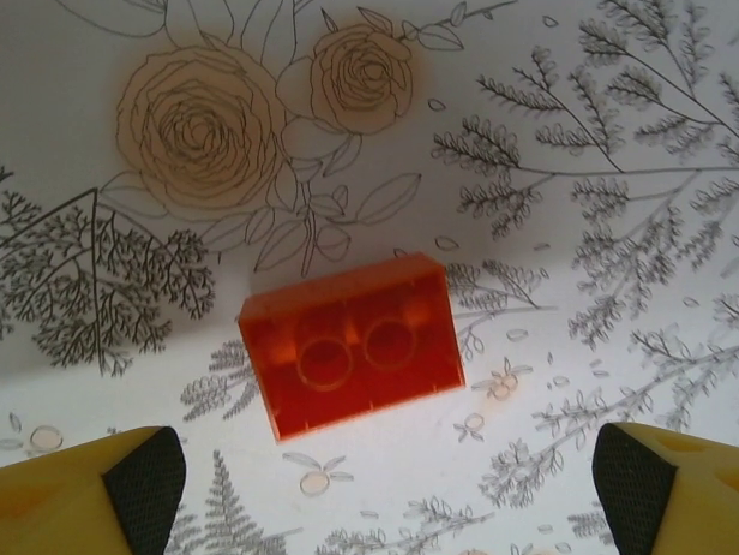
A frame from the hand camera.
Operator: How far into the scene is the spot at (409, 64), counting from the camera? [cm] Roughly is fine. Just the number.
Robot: 12
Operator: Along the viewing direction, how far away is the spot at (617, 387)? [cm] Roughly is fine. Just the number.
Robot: 15
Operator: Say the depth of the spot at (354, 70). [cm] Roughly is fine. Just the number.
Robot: 12
